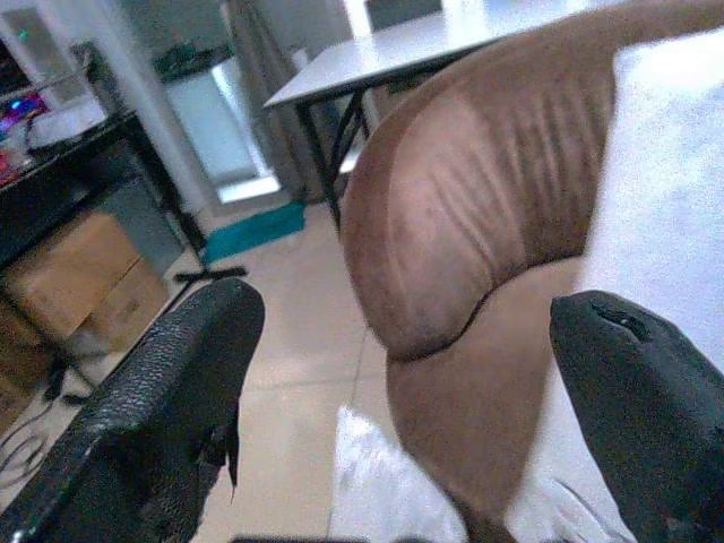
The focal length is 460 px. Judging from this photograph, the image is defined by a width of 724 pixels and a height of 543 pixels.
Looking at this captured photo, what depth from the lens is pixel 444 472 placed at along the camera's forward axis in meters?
0.59

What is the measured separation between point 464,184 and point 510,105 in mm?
157

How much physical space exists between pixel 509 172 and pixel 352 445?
497 millimetres

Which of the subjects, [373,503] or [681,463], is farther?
[373,503]

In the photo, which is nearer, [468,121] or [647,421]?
[647,421]

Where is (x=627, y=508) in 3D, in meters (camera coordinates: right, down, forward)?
(0.042, 0.039, 0.075)

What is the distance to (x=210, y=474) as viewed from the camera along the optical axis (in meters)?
0.07

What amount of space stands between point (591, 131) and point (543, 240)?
191 mm

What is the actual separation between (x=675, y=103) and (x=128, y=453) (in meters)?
0.41

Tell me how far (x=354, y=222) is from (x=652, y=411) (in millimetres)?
623

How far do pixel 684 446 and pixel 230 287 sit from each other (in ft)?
0.26

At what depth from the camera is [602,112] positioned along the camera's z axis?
0.74 m

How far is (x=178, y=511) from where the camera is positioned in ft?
0.23

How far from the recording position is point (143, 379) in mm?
63

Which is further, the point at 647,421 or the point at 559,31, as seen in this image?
the point at 559,31

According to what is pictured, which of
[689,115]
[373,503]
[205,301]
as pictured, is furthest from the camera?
[373,503]

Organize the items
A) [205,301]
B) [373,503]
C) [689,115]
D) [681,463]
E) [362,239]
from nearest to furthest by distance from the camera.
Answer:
[681,463] → [205,301] → [689,115] → [373,503] → [362,239]

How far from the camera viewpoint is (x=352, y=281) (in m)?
0.68

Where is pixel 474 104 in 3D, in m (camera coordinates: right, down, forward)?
(0.173, -0.271, 0.764)

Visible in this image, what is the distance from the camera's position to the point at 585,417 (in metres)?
0.09

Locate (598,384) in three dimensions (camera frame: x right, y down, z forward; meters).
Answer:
(0.040, 0.020, 0.080)

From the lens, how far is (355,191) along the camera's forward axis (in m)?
0.70

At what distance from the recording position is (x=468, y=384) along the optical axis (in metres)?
0.66
